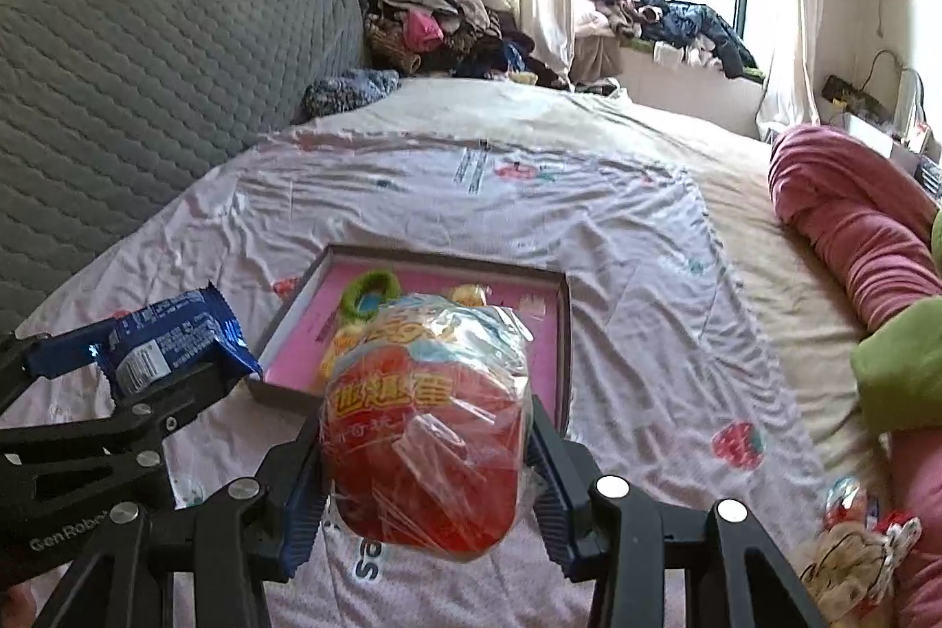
**Suppose the camera faces due south. Is the blue snack packet at <167, 337> on the east or west side of the red-orange snack?**
east

**If this photo were flipped top-to-bottom, would the red-orange snack be to the right or left of the blue snack packet at <167, 337>?**
right

